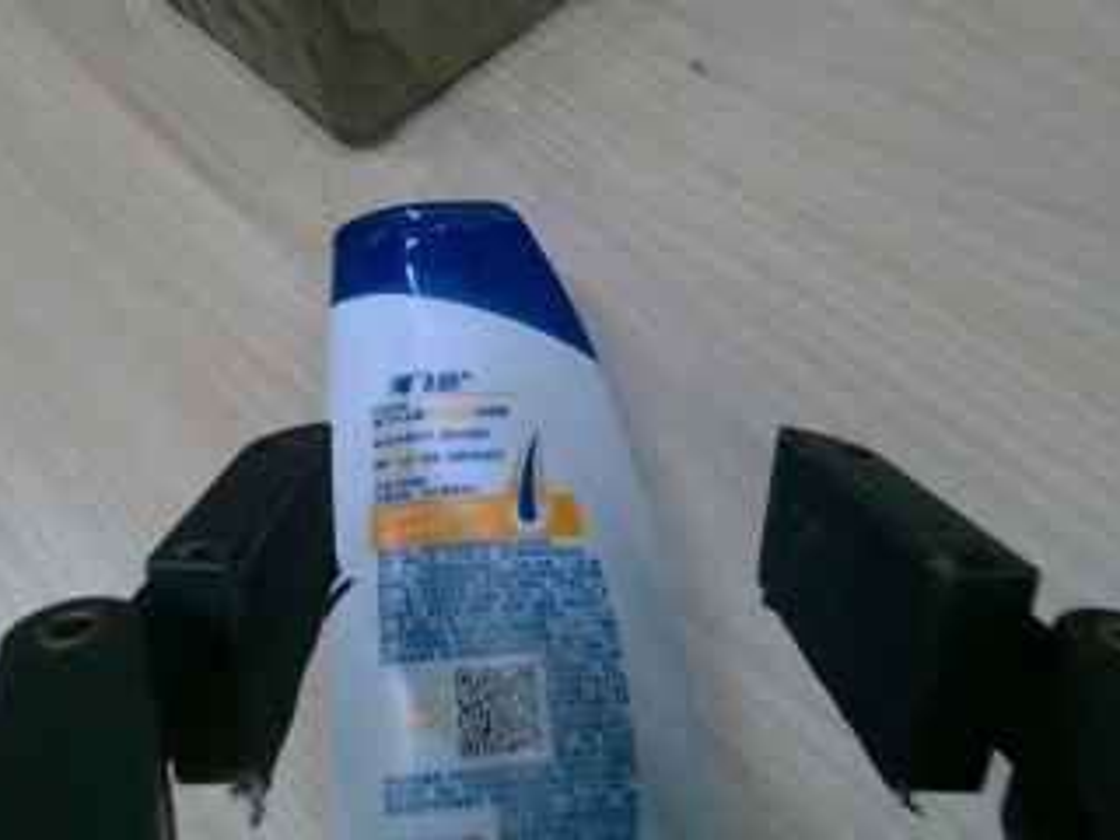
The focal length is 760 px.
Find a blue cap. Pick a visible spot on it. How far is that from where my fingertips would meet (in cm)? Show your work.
Where the fingertips would meet: at (535, 464), depth ≈ 11.2 cm
Blue cap: at (446, 253), depth ≈ 14.7 cm
Forward = object depth − fingertip depth = 14.7 − 11.2 = 3.5 cm
Right of the fingertips ≈ -1.4 cm
Down from the fingertips ≈ -3.8 cm
Total distance = √(forward² + right² + down²) = √(3.5² + (-1.4)² + (-3.8)²) = 5.4 cm
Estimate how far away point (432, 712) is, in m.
0.11
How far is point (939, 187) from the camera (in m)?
0.19
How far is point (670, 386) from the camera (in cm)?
17.2
